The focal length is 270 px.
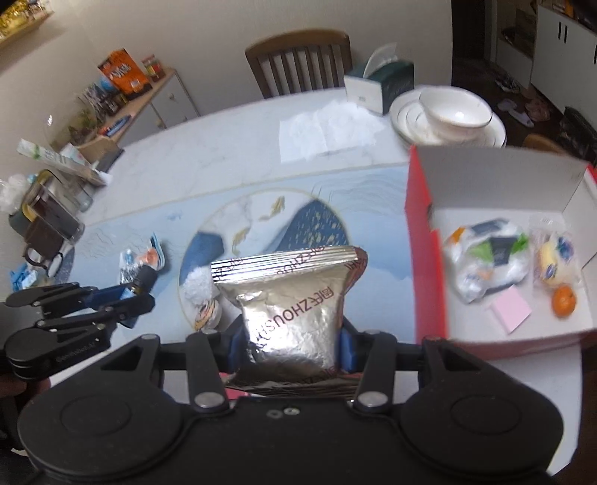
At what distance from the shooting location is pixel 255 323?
0.123m

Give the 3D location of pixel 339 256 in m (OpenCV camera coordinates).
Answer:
(0.024, 0.001, 0.140)

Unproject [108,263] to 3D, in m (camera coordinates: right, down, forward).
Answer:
(-0.361, 0.016, 0.461)

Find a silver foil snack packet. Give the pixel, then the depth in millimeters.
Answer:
(294,302), 127 millimeters

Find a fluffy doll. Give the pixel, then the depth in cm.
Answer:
(201,298), 33.7 cm

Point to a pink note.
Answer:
[510,308]

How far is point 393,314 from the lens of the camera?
0.956ft

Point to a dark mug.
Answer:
(45, 227)

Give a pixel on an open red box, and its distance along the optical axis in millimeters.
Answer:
(425, 261), 244 millimeters

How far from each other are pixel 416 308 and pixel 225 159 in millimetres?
437

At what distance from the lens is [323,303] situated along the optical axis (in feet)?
0.414

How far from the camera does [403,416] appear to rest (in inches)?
1.92

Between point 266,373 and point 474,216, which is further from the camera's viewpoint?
point 474,216

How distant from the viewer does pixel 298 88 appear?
45.39 inches

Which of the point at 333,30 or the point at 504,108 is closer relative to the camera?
the point at 333,30

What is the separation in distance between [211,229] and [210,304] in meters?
0.156

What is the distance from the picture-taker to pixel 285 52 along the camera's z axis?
988 millimetres

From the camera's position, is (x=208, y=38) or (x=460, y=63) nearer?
(x=208, y=38)

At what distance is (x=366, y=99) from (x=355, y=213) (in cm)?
27.0

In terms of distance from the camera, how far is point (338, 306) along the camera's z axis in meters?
0.126

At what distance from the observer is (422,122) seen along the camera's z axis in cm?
39.7

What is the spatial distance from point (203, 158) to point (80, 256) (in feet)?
1.199
